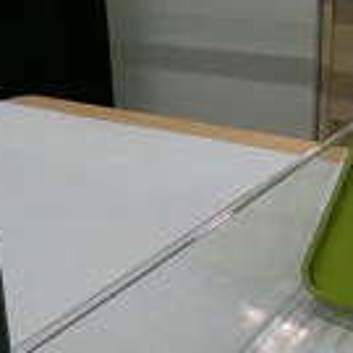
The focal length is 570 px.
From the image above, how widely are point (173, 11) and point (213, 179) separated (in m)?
1.393

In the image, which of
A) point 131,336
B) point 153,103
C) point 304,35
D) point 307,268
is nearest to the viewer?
point 131,336

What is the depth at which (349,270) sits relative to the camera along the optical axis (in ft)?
0.893

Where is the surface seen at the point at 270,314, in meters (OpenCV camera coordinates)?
(0.046, 0.067, 0.268)

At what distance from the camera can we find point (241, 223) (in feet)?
0.757

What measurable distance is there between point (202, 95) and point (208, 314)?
5.247ft

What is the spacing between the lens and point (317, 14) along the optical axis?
1478mm

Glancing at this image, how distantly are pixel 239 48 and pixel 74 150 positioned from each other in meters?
1.204

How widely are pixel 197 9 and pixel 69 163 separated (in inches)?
51.01

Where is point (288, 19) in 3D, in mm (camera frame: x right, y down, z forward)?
(302, -415, 1528)

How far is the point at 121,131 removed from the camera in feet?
1.871

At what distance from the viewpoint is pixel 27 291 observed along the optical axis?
310 mm

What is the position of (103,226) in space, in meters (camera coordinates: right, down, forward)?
(-0.048, 0.033, 0.379)

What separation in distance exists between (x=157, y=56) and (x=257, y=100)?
37.3 centimetres

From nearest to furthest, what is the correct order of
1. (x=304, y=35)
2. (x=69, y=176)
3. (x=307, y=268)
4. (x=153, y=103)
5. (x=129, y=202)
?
(x=307, y=268) → (x=129, y=202) → (x=69, y=176) → (x=304, y=35) → (x=153, y=103)

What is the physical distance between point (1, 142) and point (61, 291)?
292 mm

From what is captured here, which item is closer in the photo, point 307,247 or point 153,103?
point 307,247

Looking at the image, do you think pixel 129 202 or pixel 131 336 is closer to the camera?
pixel 131 336

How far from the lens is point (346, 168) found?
0.294 metres

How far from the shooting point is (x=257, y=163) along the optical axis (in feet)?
1.533

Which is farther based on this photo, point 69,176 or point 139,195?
point 69,176

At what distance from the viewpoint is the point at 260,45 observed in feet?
5.270

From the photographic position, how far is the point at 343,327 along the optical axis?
0.843 ft
